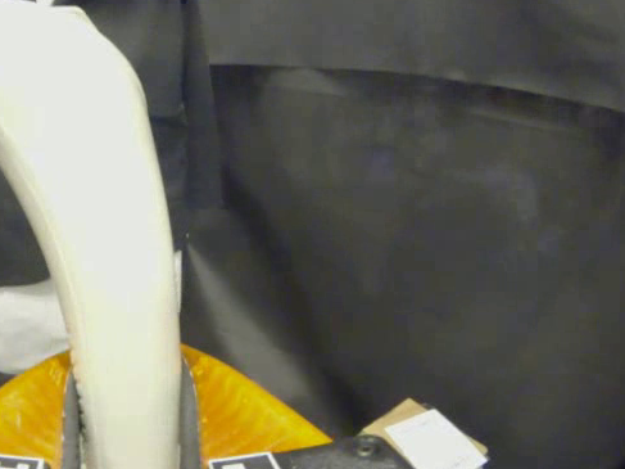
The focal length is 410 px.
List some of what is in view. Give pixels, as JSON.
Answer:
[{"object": "cream-white garment steamer", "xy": [77, 204]}]

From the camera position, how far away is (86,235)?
0.10 meters

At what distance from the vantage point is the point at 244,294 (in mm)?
949

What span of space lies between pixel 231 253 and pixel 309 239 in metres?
0.24

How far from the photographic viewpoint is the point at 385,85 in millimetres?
614

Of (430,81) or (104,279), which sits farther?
(430,81)

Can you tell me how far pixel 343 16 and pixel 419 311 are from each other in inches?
22.20

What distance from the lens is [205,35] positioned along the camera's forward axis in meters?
0.78

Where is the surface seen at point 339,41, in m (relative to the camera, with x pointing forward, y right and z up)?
(0.623, 0.072, 0.353)

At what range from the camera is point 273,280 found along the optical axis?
2.896 feet

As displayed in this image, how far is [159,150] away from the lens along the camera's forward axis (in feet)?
1.59

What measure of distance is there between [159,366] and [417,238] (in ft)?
1.97

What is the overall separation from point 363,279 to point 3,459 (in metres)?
0.71

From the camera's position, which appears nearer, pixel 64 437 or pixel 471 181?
pixel 64 437

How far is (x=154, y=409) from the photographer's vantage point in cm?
10.0

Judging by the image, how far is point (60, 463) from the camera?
2.56 inches

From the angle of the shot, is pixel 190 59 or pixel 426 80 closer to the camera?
pixel 190 59

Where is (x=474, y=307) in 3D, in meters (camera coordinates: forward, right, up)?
(0.630, 0.279, -0.138)
